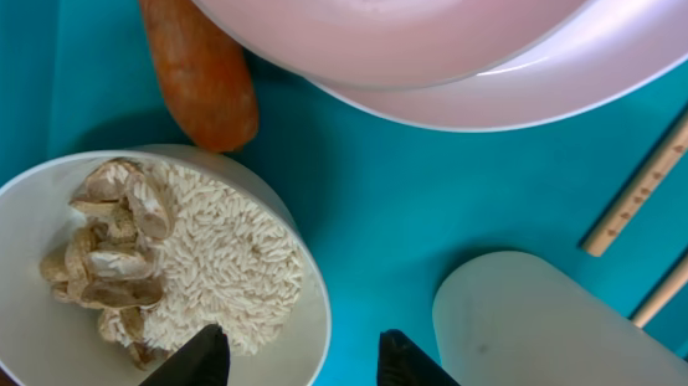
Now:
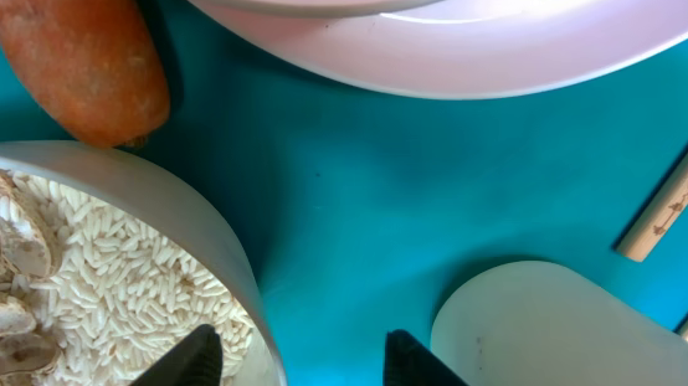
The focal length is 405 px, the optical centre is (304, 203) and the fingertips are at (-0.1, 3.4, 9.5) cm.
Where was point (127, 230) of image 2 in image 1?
[218, 209]
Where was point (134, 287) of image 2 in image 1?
[220, 251]
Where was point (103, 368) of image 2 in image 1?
[191, 309]
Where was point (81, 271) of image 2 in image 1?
[183, 237]
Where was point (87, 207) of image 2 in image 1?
[192, 192]
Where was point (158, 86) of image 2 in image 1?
[254, 113]
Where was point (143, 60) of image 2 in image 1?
[249, 97]
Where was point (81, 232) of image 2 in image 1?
[186, 210]
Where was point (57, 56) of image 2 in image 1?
[201, 95]
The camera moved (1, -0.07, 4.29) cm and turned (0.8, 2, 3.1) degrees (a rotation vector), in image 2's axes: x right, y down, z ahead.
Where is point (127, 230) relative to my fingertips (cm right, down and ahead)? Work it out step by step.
Same point in image 1: (218, 209)
Lens distortion: small
With the camera's turn undone = (218, 209) rotated by (-0.8, -2, -3.1) degrees = (204, 220)
Shift in x = 204 - 127 = 77 px
Pixels from centre = 204 - 304 = -100 px
Depth = (focal length * move right - pixels from centre * move ahead) / shift = (405 * 1 - (-100) * 4.29) / 77 = (405 - (-429)) / 77 = 834 / 77 = 10.8 cm
Right of the camera = (x - centre x) * depth / focal length = (127 - 304) * 10.8 / 405 = -4.7 cm
Down from the camera = (y - centre y) * depth / focal length = (230 - 203) * 10.8 / 405 = 0.7 cm
From the fingertips = (right, down, depth) - fingertips = (-4.7, 0.7, 10.8) - (-0.1, 3.4, 9.5) = (-4.6, -2.7, 1.3) cm
Between the fingers? no
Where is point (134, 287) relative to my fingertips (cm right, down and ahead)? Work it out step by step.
Same point in image 1: (220, 251)
Lens distortion: small
With the camera's turn undone = (220, 251) rotated by (-0.8, -2, -3.1) degrees = (208, 262)
Shift in x = 208 - 134 = 74 px
Pixels from centre = 208 - 304 = -96 px
Depth = (focal length * move right - pixels from centre * move ahead) / shift = (405 * 1 - (-96) * 4.29) / 74 = (405 - (-411.84)) / 74 = 816.84 / 74 = 11.0 cm
Right of the camera = (x - centre x) * depth / focal length = (134 - 304) * 11.0 / 405 = -4.6 cm
Down from the camera = (y - centre y) * depth / focal length = (287 - 203) * 11.0 / 405 = 2.3 cm
From the fingertips = (right, down, depth) - fingertips = (-4.6, 2.3, 11.0) - (-0.1, 3.4, 9.5) = (-4.5, -1.1, 1.5) cm
Between the fingers? no
